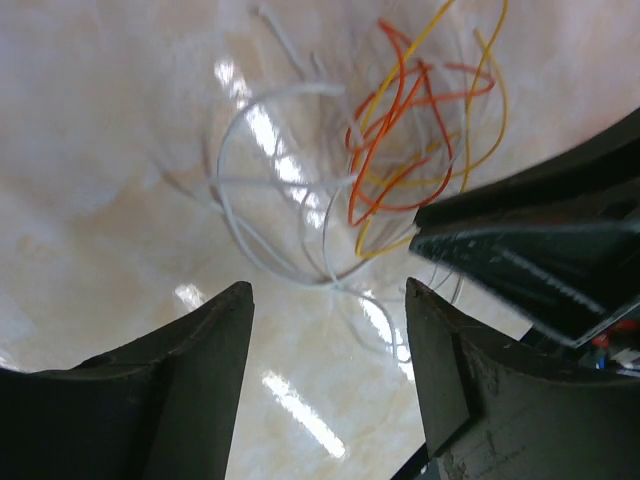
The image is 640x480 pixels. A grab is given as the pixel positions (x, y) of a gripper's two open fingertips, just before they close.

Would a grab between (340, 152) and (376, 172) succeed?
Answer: Yes

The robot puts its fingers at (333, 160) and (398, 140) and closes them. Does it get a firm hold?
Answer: No

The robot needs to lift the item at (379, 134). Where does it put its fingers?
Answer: [[338, 127], [392, 170]]

